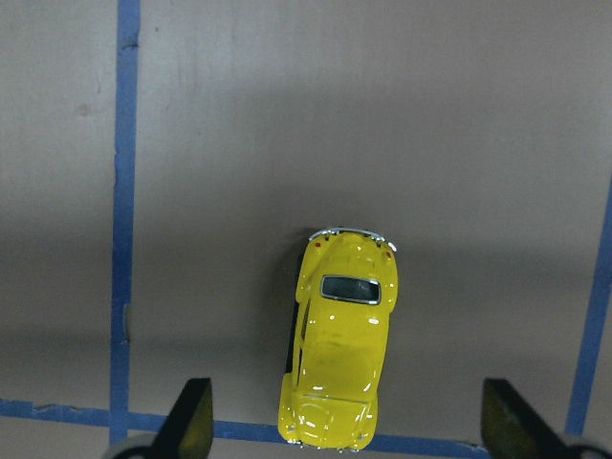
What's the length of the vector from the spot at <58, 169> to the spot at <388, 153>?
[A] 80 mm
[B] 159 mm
[B]

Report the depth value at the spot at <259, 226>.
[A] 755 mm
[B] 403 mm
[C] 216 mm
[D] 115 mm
[C]

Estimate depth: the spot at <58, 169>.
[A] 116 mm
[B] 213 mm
[B]

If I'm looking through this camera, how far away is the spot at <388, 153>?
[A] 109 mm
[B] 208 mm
[B]

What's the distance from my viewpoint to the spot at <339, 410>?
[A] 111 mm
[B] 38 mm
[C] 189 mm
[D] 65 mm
[C]

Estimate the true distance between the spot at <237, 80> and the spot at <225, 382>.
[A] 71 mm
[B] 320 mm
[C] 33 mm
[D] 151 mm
[D]

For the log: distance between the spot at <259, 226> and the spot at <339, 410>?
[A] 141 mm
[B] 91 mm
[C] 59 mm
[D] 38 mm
[B]

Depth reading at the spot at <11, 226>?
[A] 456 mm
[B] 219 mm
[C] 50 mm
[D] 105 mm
[B]

